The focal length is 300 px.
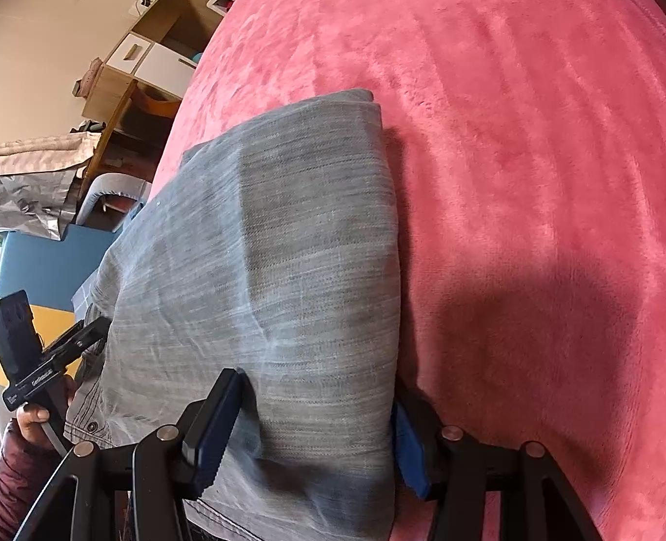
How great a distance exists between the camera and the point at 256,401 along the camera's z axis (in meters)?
0.102

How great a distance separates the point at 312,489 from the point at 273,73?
264 millimetres

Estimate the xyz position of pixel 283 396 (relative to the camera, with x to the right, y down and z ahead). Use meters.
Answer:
(-0.016, 0.042, 0.093)

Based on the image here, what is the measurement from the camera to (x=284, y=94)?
0.183 metres

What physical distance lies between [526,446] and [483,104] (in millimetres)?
123

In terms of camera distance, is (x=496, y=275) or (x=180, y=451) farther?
(x=496, y=275)

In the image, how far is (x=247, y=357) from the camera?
0.108m

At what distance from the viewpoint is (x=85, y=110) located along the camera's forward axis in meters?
1.051

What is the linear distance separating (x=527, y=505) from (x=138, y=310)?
20.8 centimetres

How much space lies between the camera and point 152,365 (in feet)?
0.495

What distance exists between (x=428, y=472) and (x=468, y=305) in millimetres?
55

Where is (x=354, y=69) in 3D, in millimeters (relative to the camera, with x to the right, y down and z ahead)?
(15, -117, 147)

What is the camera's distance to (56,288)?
0.866 meters

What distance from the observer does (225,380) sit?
102 millimetres

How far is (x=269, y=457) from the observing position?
0.094m

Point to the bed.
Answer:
(535,172)

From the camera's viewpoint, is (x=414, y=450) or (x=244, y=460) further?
(x=244, y=460)

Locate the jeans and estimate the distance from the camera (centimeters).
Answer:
(267, 270), 10.3 centimeters
